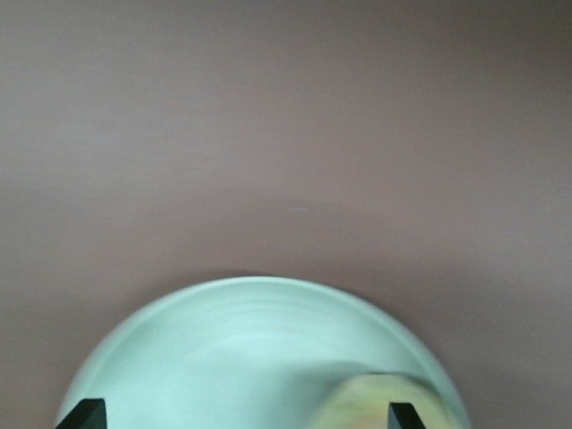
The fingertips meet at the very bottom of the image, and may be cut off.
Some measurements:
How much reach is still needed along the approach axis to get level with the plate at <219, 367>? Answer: around 11.0 centimeters
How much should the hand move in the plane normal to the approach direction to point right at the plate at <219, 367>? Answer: left 2.5 centimeters and down 2.8 centimeters
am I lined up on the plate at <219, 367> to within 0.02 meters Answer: no
